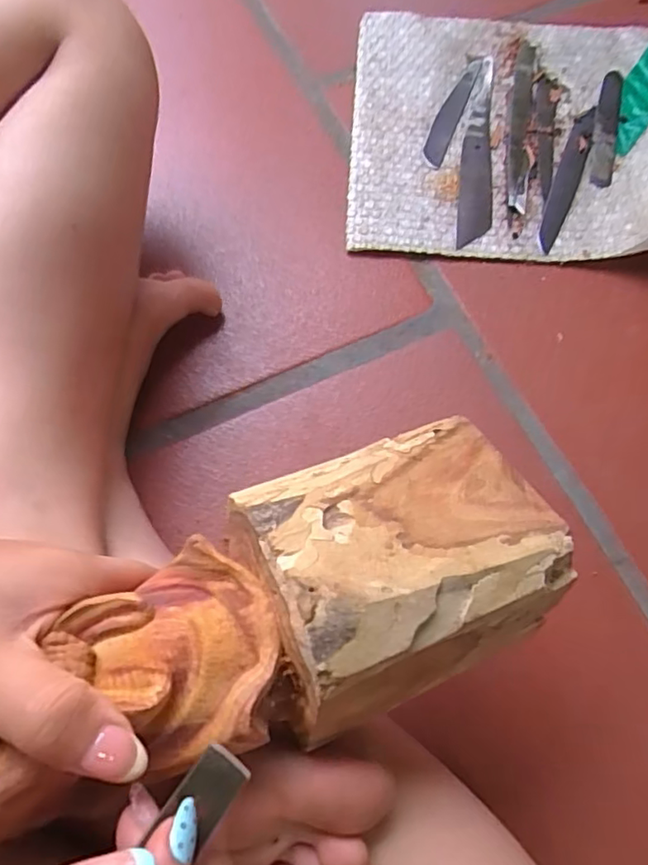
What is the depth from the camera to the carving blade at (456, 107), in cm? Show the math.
Edge pixels: (475, 59), (429, 165)
Real span parallel to the image plane ≈ 10.6 cm
Span in the image = √((475 - 429)² + (165 - 59)²) = 116 px
Focal length ≈ 590 px
Depth = focal length · real span / span in the image = 590 · 10.6 / 116 = 53.9 cm
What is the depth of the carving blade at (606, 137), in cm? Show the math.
Edge pixels: (611, 71), (599, 187)
Real span parallel to the image plane ≈ 10.8 cm
Span in the image = √((611 - 599)² + (187 - 71)²) = 117 px
Depth = focal length · real span / span in the image = 590 · 10.8 / 117 = 54.5 cm
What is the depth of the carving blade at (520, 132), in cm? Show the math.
Edge pixels: (522, 40), (513, 228)
Real span parallel to the image plane ≈ 16.9 cm
Span in the image = √((522 - 513)² + (228 - 40)²) = 188 px
Depth = focal length · real span / span in the image = 590 · 16.9 / 188 = 53.0 cm
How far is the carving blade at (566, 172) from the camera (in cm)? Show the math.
Edge pixels: (592, 107), (542, 251)
Real span parallel to the image plane ≈ 13.2 cm
Span in the image = √((592 - 542)² + (251 - 107)²) = 152 px
Depth = focal length · real span / span in the image = 590 · 13.2 / 152 = 51.2 cm
